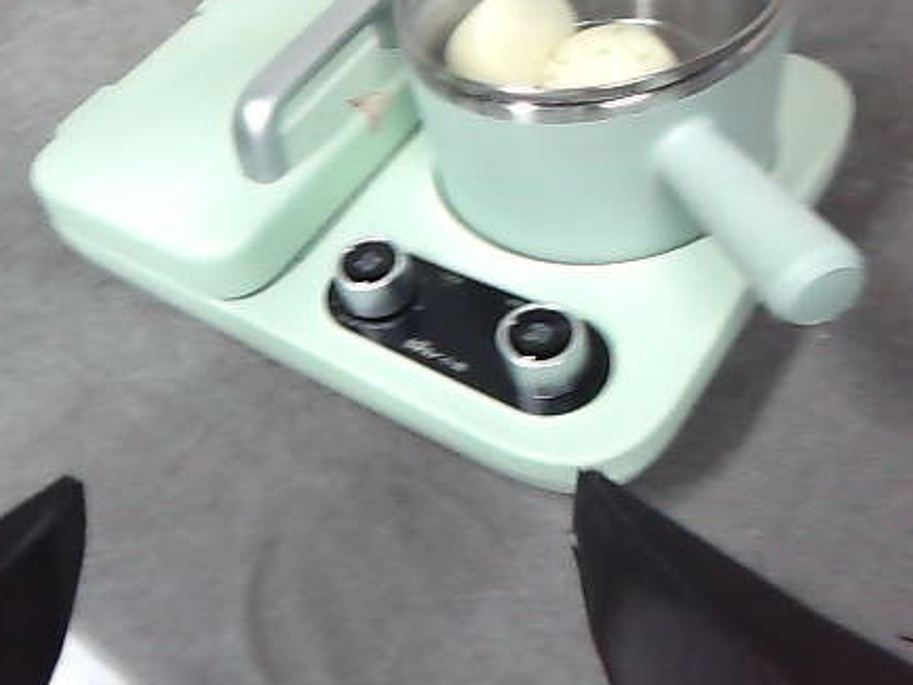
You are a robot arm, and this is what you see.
planar TCP move to the twisted bun @ (610, 51):
Right: 0.119 m, up: 0.016 m
L/R of the smooth bun @ (511, 30) w.r.t. gripper:
Right
the twisted bun @ (610, 51) forward separation from the gripper tips along the approach axis:
0.300 m
